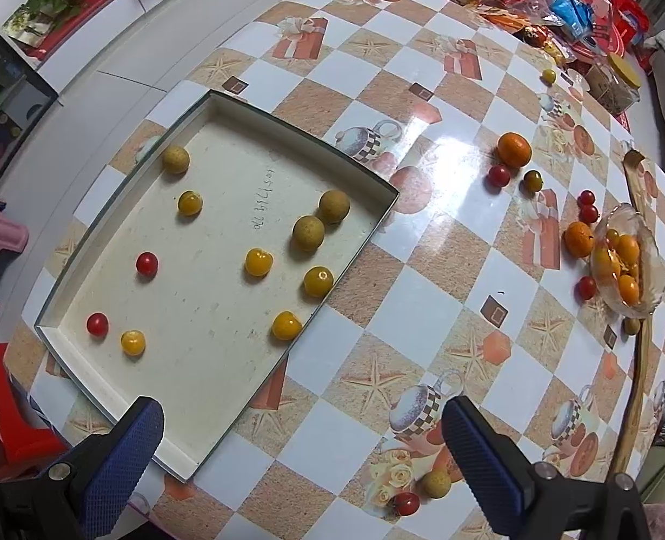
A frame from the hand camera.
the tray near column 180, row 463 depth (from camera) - 8.6 in
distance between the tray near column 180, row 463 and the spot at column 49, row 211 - 45.7 in
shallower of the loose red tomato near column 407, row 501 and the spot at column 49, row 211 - the loose red tomato near column 407, row 501
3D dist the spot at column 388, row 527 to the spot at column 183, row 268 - 11.7 in
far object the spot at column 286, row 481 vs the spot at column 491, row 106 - the spot at column 491, row 106
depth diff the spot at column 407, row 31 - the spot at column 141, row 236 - 3.3 in
